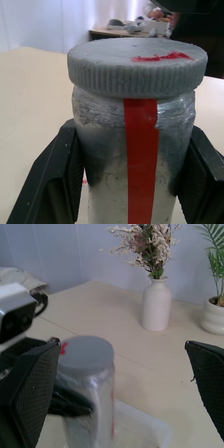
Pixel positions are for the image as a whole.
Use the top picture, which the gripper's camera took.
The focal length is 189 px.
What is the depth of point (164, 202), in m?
0.073
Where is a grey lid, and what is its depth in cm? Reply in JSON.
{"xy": [137, 66], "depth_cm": 5.3}
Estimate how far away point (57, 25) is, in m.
0.873
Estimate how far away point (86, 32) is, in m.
1.076
